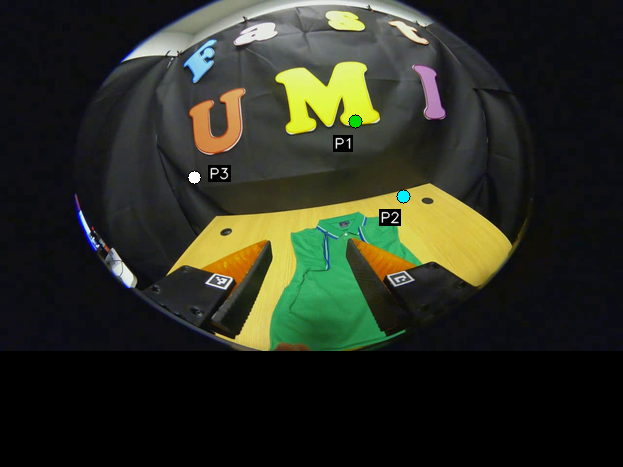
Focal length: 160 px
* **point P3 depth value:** 56.5 centimeters.
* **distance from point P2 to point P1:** 38.4 centimeters.
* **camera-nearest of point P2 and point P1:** Point P1.
